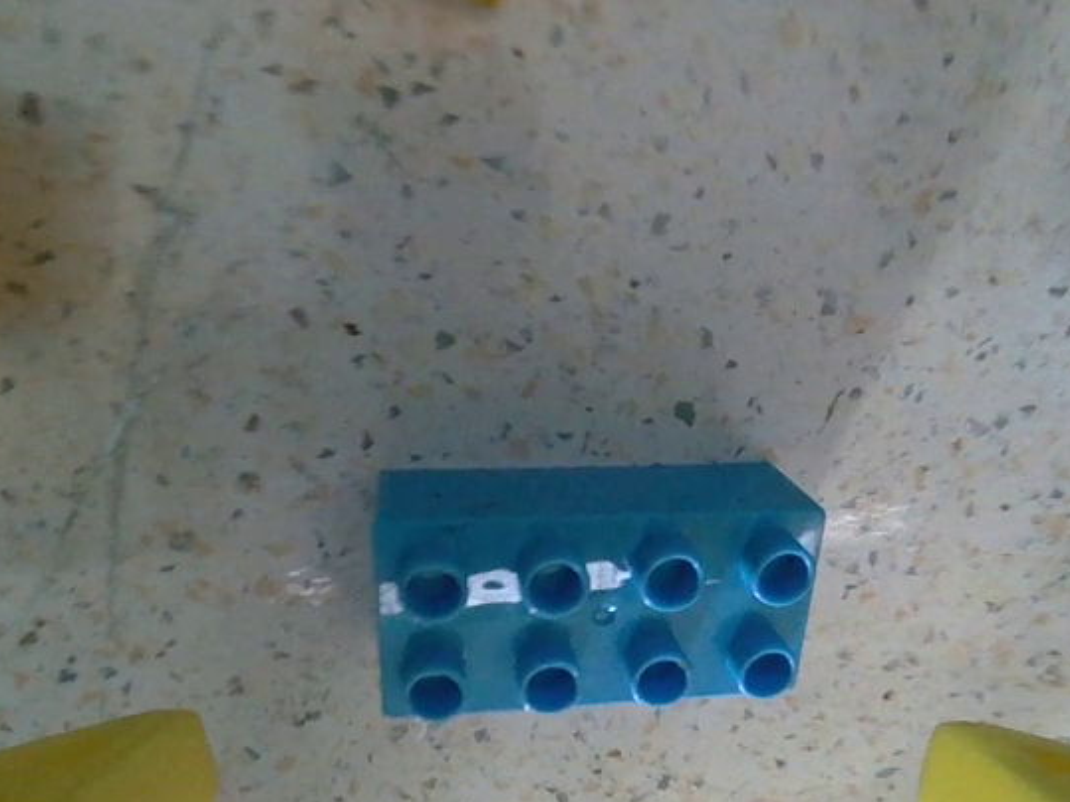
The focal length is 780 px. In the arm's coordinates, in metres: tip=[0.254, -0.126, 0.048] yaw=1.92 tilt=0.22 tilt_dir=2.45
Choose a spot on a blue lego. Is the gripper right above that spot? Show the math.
Blue lego: at (542, 590)
Where the gripper would land: (543, 682)
Error right in the picture: about 0.000 m
Error up in the picture: about 0.013 m
Picture right, in the arm's axes = (cos(yaw), sin(yaw)) = (cos(1.92), sin(1.92)) = (-0.342, 0.940)
Picture up, in the arm's axes = (-sin(yaw), cos(yaw)) = (-0.940, -0.342)
Move = error right * picture right + error up * picture up = 0.000 * (-0.342, 0.940) + 0.013 * (-0.940, -0.342) = (-0.012, -0.004) m
Target = tip + move = (0.254, -0.126) + (-0.012, -0.004) = (0.242, -0.130) m
Distance to move = sqrt((-0.012)^2 + (-0.004)^2) = 0.013 m
Lined up (within 0.02 m)? 0.013 < 0.02, so yes
